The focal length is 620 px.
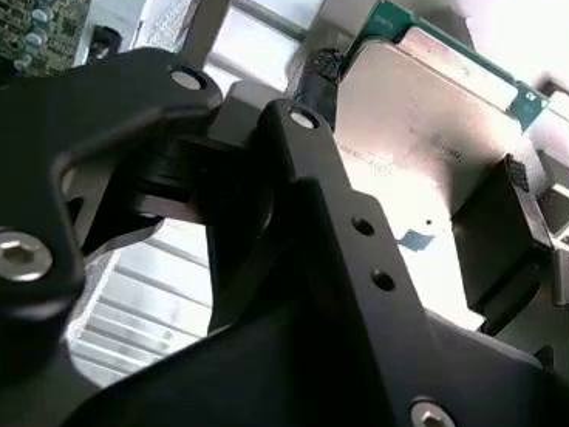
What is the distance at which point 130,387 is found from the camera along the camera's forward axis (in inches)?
2.60

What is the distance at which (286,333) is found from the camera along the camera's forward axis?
80 millimetres

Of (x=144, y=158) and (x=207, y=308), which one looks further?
(x=207, y=308)

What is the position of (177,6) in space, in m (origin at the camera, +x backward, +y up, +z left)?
(-0.277, 0.089, 0.045)

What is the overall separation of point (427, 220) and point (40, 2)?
11.43 inches

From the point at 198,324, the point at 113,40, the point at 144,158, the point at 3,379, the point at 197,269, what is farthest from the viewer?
the point at 198,324

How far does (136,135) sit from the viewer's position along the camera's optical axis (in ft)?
0.319

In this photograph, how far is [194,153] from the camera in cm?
10.8

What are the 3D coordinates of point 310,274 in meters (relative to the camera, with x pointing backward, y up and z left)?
(-0.087, -0.009, -0.004)

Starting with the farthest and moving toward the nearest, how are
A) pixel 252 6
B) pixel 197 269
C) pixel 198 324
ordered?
1. pixel 198 324
2. pixel 197 269
3. pixel 252 6

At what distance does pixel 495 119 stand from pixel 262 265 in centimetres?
7.3

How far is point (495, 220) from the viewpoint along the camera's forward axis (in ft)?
0.466

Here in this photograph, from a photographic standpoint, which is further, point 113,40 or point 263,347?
point 113,40

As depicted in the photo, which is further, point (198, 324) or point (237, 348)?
point (198, 324)

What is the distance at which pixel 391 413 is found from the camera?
0.064 meters

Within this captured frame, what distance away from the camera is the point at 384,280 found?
84 mm

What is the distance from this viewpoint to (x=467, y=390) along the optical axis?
0.082 m

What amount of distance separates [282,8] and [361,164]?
0.244 m

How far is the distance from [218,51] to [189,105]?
295mm

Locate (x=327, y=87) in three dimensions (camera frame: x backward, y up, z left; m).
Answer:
(-0.138, 0.028, -0.010)

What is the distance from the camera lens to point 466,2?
0.348m

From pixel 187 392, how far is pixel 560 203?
387 mm

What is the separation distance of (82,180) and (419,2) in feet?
1.004
